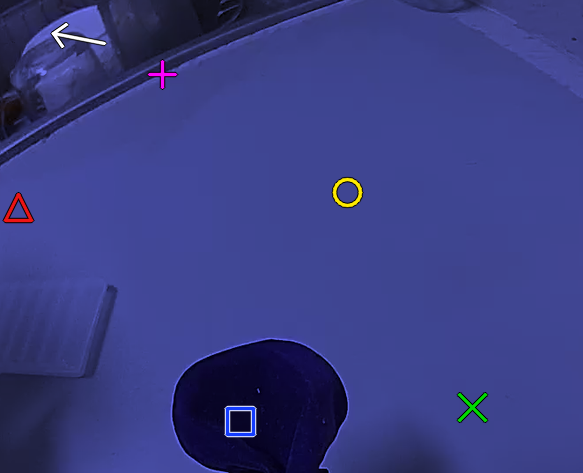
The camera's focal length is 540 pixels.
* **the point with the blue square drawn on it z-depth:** 11.4 cm
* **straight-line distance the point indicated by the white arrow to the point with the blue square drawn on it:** 54.2 cm
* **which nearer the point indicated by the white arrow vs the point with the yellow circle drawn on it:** The point with the yellow circle drawn on it
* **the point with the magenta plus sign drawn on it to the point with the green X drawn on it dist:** 30.3 cm
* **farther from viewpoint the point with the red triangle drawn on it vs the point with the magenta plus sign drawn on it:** The point with the magenta plus sign drawn on it
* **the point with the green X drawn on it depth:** 18.9 cm
